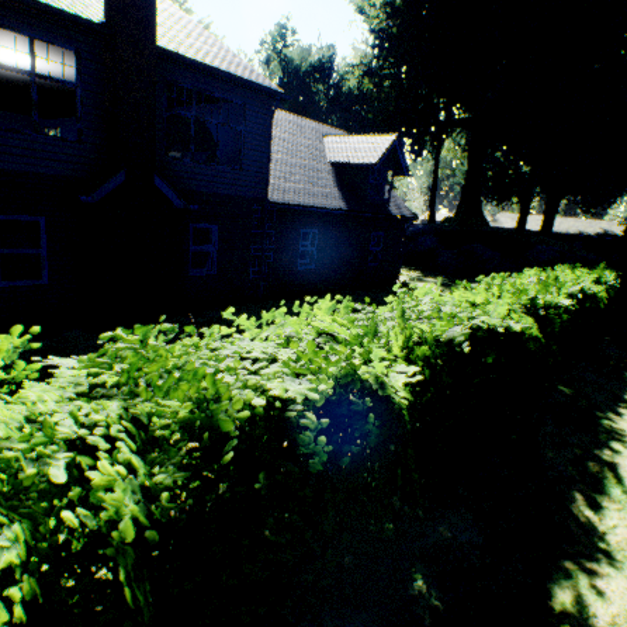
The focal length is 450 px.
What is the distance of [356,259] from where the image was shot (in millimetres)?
20806

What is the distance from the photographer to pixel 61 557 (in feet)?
7.27

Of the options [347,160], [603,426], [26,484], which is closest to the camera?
[26,484]

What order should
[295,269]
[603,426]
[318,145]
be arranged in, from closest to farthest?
[603,426] → [295,269] → [318,145]

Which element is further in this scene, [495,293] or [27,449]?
[495,293]

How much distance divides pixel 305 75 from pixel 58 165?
57915 millimetres

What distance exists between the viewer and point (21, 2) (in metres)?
9.31

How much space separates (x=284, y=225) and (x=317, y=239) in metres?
1.99

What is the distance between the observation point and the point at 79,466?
96.6 inches

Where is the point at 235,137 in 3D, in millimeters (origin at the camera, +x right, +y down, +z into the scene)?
(-2755, -6289, 16278)

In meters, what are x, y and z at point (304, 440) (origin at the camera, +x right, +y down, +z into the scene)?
(-0.06, 0.91, 3.20)

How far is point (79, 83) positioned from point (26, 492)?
11.2 metres

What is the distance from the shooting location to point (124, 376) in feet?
9.92

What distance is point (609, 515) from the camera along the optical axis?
6.06 metres

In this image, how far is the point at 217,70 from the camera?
1288 centimetres

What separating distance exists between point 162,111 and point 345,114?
57.3 meters

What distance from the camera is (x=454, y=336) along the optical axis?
5.62 metres

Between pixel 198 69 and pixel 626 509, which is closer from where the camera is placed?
pixel 626 509

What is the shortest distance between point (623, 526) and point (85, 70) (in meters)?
13.7

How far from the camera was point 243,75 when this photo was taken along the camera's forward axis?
13942 millimetres

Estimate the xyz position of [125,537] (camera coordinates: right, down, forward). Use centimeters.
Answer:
(-89, 106, 214)

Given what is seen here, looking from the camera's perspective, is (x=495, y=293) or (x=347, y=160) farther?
(x=347, y=160)

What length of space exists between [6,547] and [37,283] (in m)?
10.7
